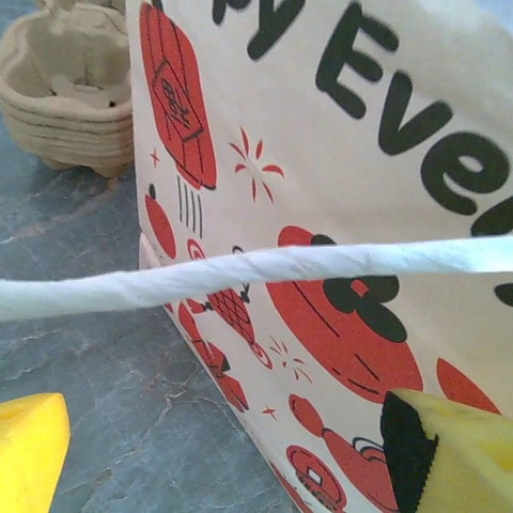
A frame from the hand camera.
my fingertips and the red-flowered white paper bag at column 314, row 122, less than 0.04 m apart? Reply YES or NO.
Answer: NO
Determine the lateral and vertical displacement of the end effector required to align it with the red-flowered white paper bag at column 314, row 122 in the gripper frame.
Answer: right: 0.020 m and up: 0.059 m
